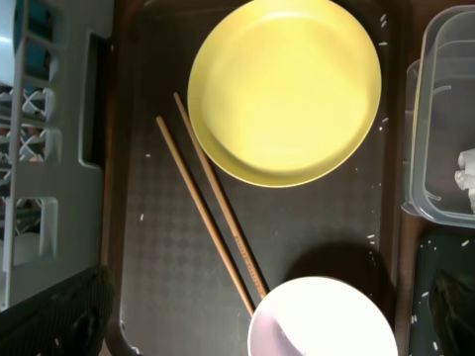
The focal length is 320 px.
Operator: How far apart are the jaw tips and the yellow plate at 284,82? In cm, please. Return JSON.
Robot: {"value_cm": 25.8}
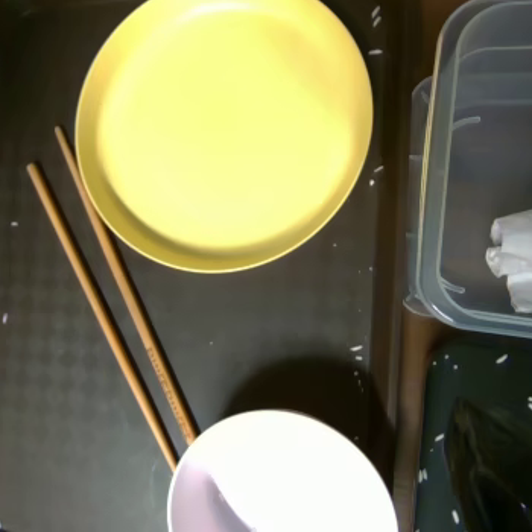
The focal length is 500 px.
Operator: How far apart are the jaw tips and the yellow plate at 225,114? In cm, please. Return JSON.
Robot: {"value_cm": 25.7}
